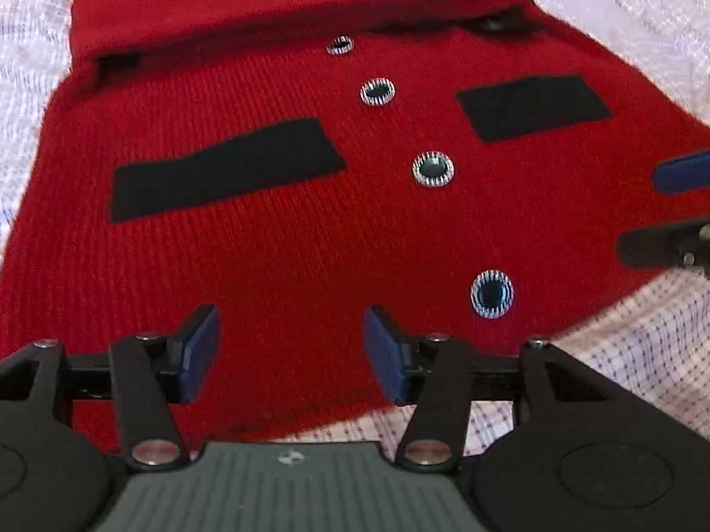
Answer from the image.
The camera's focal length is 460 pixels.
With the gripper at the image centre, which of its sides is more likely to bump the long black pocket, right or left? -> left
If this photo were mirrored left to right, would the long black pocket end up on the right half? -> yes
